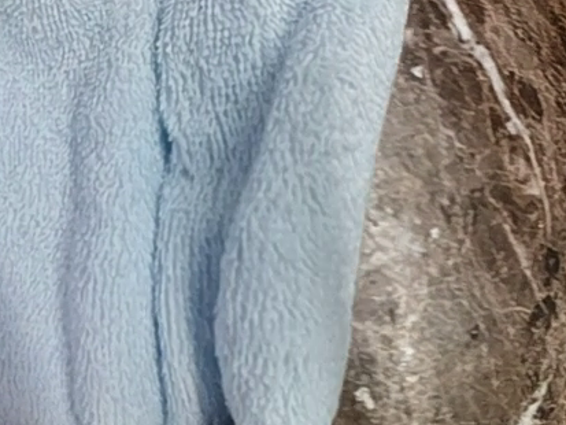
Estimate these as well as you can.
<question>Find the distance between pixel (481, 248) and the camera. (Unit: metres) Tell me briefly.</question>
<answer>The camera is separated from pixel (481, 248) by 0.134 metres.</answer>
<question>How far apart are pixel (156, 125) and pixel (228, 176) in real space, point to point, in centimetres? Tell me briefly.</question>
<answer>The direct distance between pixel (156, 125) and pixel (228, 176) works out to 2.1 centimetres.</answer>
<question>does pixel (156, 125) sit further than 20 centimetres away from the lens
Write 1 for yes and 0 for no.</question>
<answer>0</answer>
